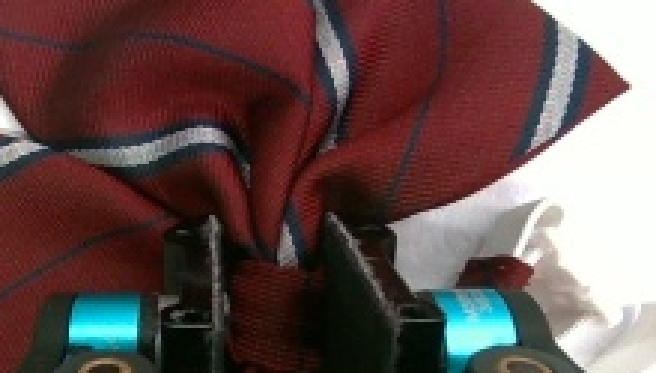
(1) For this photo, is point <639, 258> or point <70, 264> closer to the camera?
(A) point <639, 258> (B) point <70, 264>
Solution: B
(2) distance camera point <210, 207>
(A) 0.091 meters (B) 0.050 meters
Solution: A
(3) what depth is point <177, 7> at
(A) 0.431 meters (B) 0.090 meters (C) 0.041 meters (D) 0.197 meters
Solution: B
